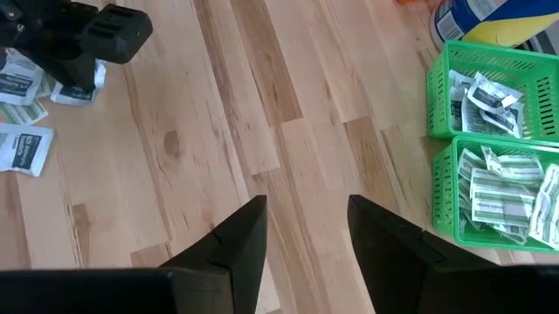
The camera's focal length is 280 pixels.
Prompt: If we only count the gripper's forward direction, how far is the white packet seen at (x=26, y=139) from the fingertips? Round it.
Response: Approx. 0.18 m.

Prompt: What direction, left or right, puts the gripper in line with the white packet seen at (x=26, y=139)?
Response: That's left.

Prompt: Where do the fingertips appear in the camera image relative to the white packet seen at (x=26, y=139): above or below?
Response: The fingertips appear below the white packet seen at (x=26, y=139) in the camera image.

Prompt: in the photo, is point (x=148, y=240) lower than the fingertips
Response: Yes.

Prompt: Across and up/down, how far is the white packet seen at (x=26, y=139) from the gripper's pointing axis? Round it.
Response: Shift 0.28 m left and 0.03 m down.

